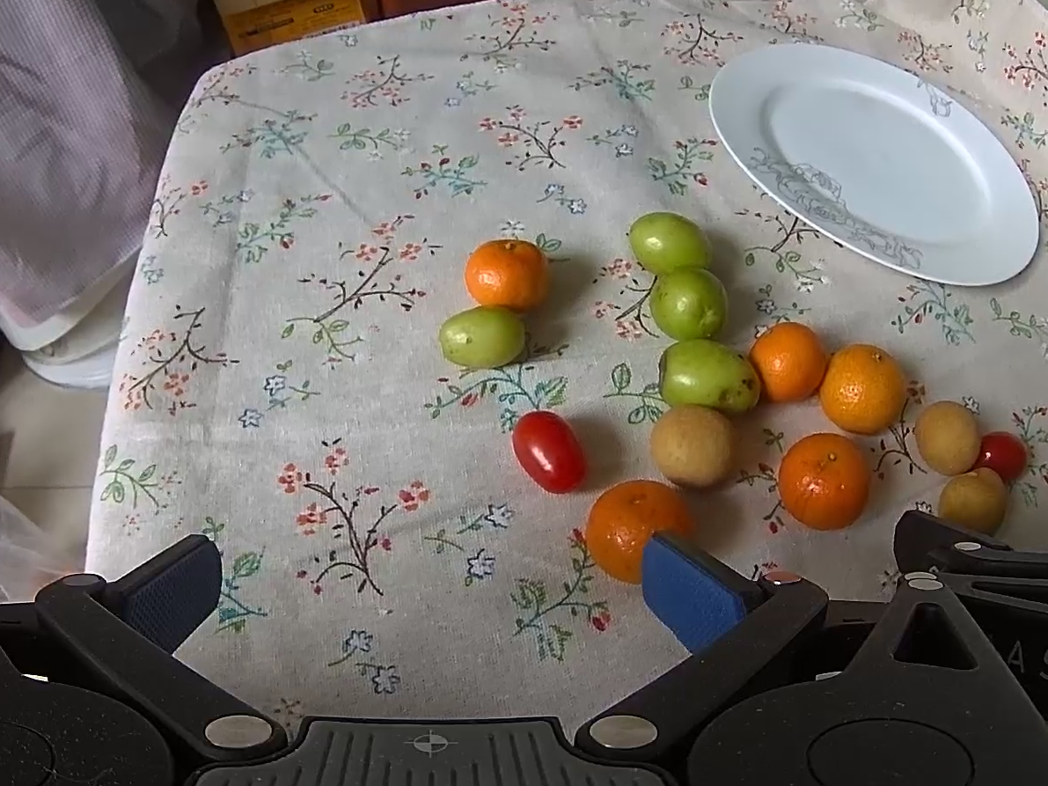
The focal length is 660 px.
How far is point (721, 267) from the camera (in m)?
0.264
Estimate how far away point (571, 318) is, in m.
0.260
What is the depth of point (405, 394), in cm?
24.6
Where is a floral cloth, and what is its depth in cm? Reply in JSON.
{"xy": [291, 415], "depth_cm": 24.7}
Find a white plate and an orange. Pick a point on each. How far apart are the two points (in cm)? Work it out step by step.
White plate: at (863, 149), depth ≈ 29.1 cm
Orange: at (633, 510), depth ≈ 18.4 cm
Gap in the image plane ≈ 24.5 cm
Depth gap = 29.1 − 18.4 = 10.7 cm
Distance = √(gap in the image plane² + depth gap²) = √(24.5² + 10.7²) = 26.7 cm
